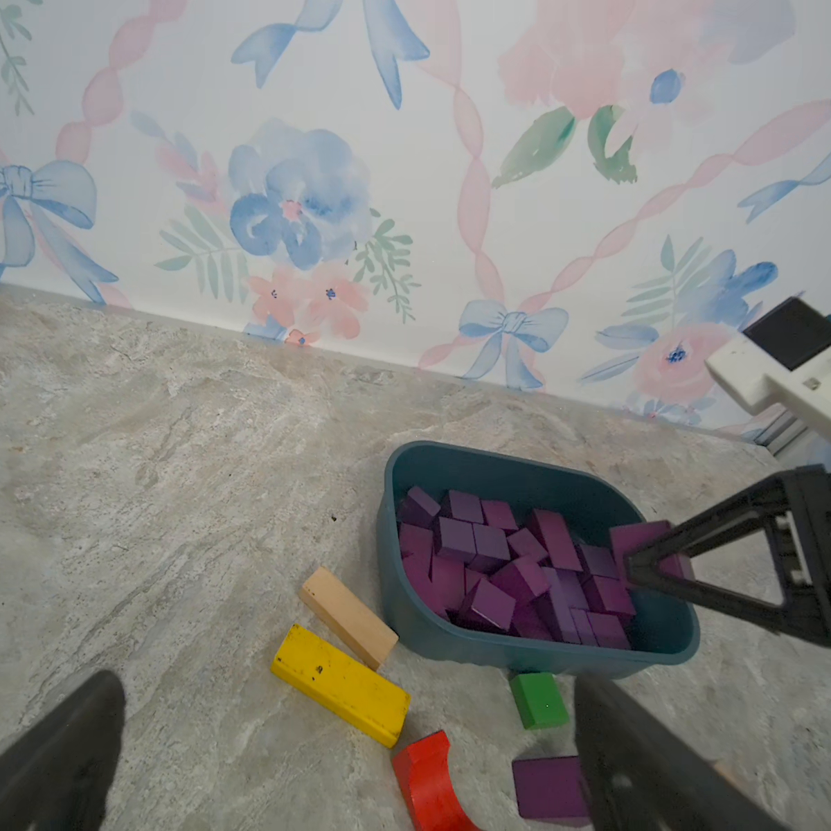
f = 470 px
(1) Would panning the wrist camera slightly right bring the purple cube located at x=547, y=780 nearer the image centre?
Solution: Yes.
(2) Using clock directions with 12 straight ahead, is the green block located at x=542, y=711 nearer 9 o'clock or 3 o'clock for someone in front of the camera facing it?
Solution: 9 o'clock.
